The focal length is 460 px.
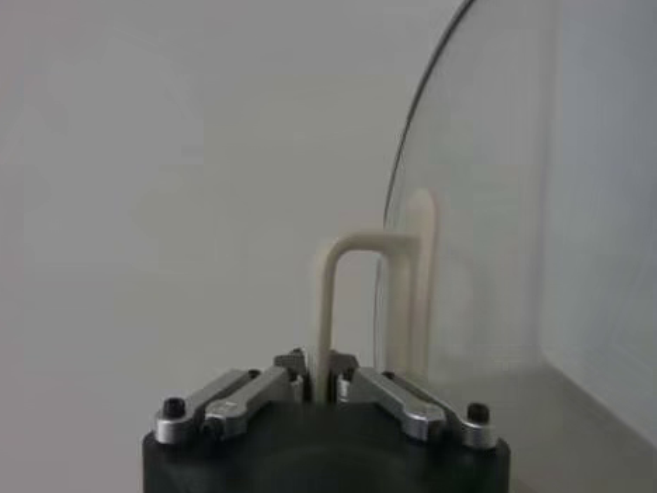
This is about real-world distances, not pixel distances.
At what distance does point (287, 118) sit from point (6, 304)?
0.443 m

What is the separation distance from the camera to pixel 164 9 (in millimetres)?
512

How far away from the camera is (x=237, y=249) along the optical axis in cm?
56.4

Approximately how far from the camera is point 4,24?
514 millimetres

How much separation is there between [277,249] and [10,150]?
1.162 ft

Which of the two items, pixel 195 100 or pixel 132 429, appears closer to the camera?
pixel 195 100

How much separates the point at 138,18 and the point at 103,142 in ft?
0.489

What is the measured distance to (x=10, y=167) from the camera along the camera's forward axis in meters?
0.547

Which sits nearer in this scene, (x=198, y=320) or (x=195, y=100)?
(x=195, y=100)

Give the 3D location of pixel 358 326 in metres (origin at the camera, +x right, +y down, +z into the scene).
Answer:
(0.036, 0.099, 0.579)

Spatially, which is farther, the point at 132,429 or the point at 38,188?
the point at 132,429

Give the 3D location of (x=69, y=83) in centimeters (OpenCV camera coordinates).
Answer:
(-31.0, -19.5, 52.8)

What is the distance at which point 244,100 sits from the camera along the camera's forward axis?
0.531 meters

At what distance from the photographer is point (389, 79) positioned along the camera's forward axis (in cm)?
52.6

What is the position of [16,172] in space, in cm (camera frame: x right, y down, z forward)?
(-39.1, -9.3, 54.7)

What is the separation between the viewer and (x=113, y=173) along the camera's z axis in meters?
0.548

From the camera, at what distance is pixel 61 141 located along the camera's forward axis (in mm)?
541

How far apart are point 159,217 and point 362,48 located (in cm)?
31.1

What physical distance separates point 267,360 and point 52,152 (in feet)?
1.223

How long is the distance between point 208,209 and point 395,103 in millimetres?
253

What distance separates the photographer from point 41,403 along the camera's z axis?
1.988 feet
